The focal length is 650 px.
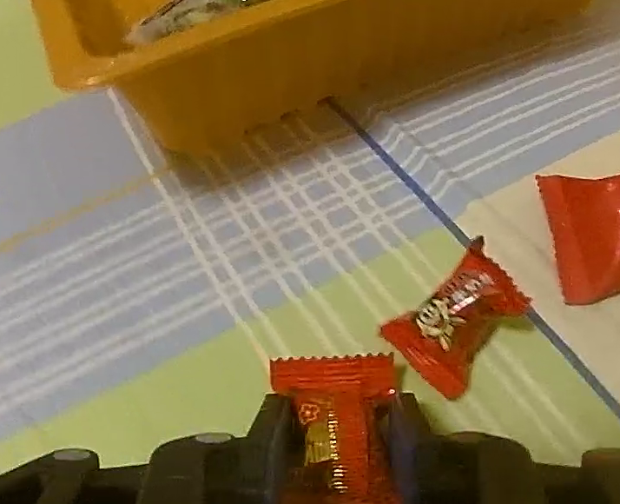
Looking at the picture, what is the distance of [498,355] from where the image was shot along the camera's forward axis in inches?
7.10

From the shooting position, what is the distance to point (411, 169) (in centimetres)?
22.9

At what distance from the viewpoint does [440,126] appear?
240 millimetres

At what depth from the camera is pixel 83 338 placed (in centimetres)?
19.4

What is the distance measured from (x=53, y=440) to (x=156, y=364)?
39 mm

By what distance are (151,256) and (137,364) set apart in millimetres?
41

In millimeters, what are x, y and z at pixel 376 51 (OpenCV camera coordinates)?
(24, -74, 232)

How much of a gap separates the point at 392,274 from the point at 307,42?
0.08 meters

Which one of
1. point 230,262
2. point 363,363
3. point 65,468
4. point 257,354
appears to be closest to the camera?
point 65,468

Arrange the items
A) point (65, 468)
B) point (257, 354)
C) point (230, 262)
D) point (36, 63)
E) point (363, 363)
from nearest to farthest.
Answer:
point (65, 468)
point (363, 363)
point (257, 354)
point (230, 262)
point (36, 63)

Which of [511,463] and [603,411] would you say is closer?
[511,463]

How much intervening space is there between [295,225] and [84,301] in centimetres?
7.4

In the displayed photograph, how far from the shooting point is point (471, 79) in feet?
0.84

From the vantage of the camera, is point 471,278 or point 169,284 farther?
point 169,284

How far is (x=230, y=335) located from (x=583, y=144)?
148mm

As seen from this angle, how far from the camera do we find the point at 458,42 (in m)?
0.25

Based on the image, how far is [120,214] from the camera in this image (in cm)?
22.5

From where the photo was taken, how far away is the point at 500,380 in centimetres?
17.6

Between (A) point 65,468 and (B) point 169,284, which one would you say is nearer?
(A) point 65,468

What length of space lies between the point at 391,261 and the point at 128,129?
0.12 meters

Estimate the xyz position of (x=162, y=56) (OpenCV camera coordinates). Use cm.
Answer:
(-4.2, -5.5, 17.5)

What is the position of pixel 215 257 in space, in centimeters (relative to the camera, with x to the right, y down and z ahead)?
(-3.1, 0.2, 21.1)

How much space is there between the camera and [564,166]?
22.3 centimetres
